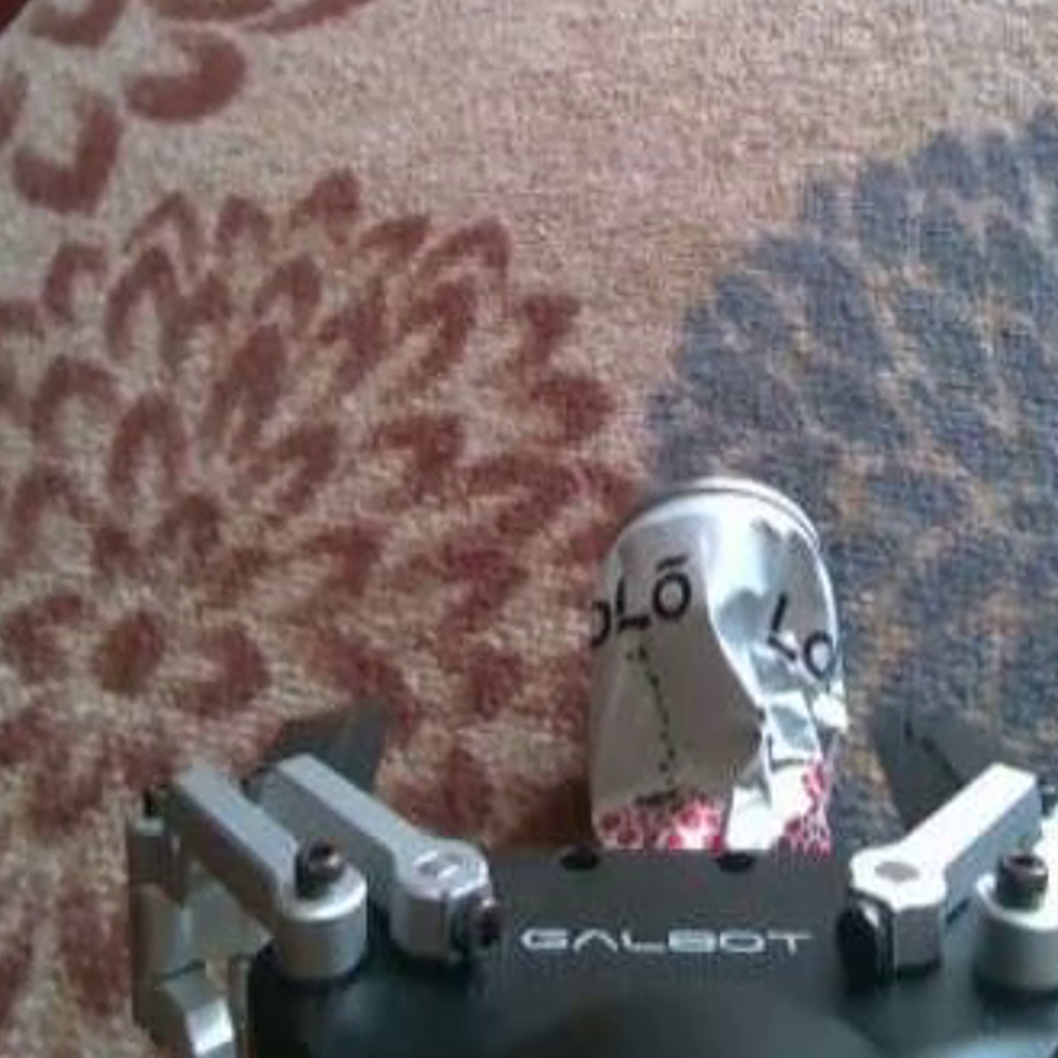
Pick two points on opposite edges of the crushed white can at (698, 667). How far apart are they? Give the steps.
Actual span ≈ 5.6 cm
Endpoints: (593, 667), (844, 667)
Span in the image = 844 - 593 = 251 px
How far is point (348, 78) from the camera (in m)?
0.423
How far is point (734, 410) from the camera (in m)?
0.304
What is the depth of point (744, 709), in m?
0.204
